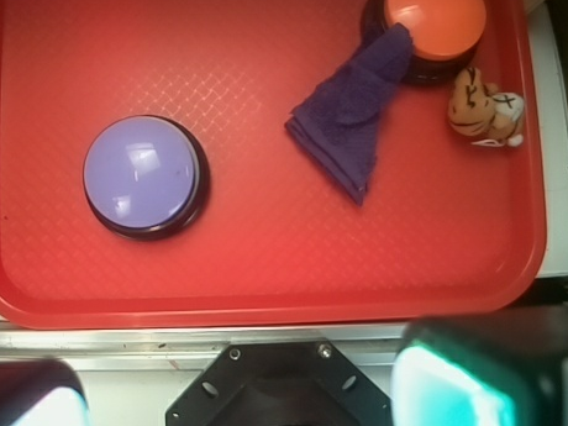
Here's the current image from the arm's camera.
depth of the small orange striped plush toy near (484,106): 0.27 meters.
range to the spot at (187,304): 0.28 meters.
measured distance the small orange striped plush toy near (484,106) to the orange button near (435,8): 0.08 meters.
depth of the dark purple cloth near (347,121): 0.28 meters.
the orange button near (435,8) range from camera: 0.28 meters.
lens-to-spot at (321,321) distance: 0.29 meters.
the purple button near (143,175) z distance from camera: 0.26 meters.
